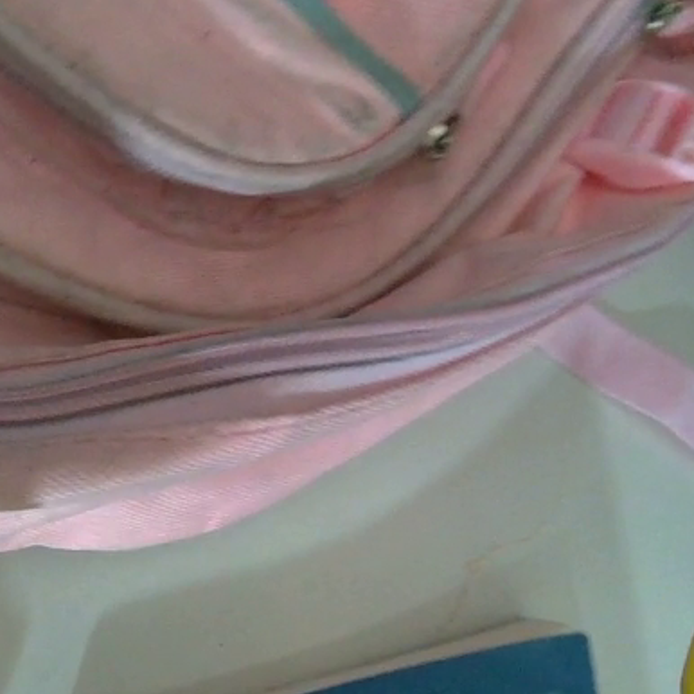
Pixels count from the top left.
Taking leftward in the camera view as positive, is the sideways position of the pink strap at pixel column 626, row 367 minus that of the gripper negative or positive? Answer: negative
Suppose someone nudged the pink strap at pixel column 626, row 367 closer to the gripper. In the camera's view, would it shift right or left? Answer: left
